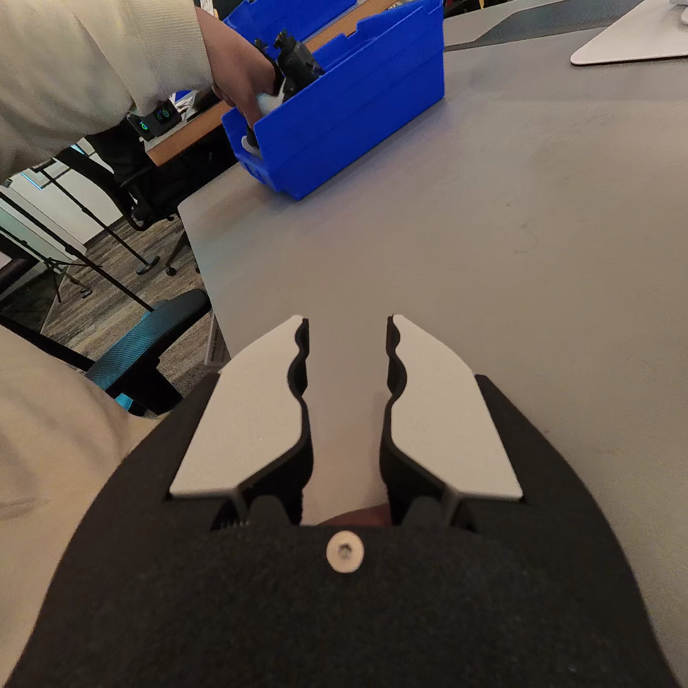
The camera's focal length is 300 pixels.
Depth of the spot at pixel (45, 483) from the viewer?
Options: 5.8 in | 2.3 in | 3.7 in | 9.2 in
9.2 in
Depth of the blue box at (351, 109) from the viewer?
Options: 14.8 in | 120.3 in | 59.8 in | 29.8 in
14.8 in
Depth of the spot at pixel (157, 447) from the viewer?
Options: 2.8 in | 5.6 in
2.8 in
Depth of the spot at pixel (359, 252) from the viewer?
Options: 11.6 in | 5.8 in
11.6 in
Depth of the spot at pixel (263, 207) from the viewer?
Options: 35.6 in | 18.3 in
18.3 in
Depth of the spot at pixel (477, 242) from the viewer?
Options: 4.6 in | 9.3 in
9.3 in
